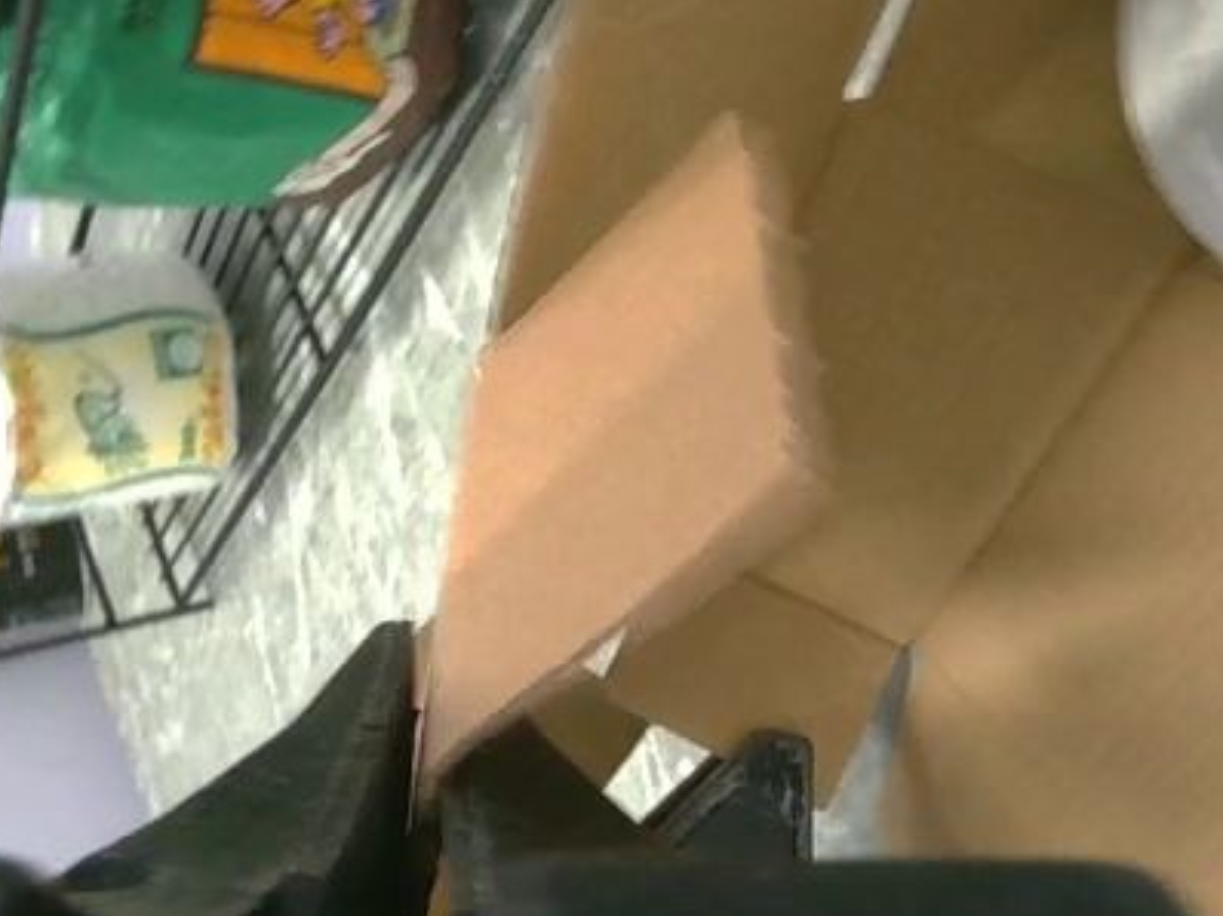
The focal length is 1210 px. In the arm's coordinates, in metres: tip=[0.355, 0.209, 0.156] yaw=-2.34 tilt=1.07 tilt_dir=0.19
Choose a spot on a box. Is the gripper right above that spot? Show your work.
Box: at (1129, 502)
Going straight down, the gripper lands at: (1071, 469)
Error right in the picture: about 0.011 m
Error up in the picture: about -0.003 m
Picture right, in the arm's axes = (cos(yaw), sin(yaw)) = (cos(-2.34), sin(-2.34)) = (-0.696, -0.718)
Picture up, in the arm's axes = (-sin(yaw), cos(yaw)) = (0.718, -0.696)
Move = error right * picture right + error up * picture up = 0.011 * (-0.696, -0.718) + (-0.003) * (0.718, -0.696) = (-0.010, -0.006) m
Target = tip + move = (0.355, 0.209) + (-0.010, -0.006) = (0.345, 0.203) m
Distance to move = sqrt((-0.010)^2 + (-0.006)^2) = 0.012 m
Lined up (within 0.02 m)? 0.012 < 0.02, so yes
